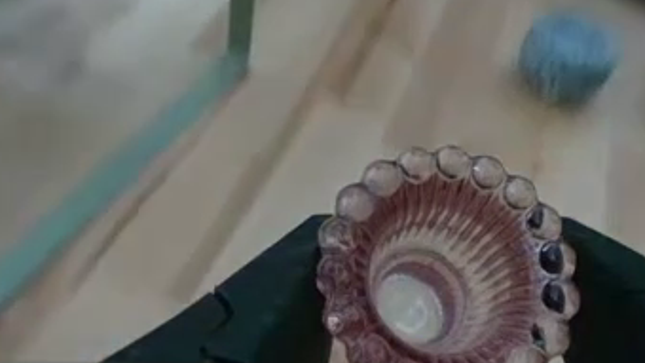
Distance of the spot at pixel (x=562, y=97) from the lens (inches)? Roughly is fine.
The depth is 15 inches.
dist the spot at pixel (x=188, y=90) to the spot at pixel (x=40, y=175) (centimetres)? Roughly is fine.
Best guess: 9 centimetres.
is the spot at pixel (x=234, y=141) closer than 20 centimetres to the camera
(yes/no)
no
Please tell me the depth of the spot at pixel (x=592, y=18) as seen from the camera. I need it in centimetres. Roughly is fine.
Maybe 49 centimetres.
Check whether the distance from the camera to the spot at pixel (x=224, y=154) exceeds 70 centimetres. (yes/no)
no
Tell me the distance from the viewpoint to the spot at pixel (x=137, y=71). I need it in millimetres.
357 millimetres from the camera.
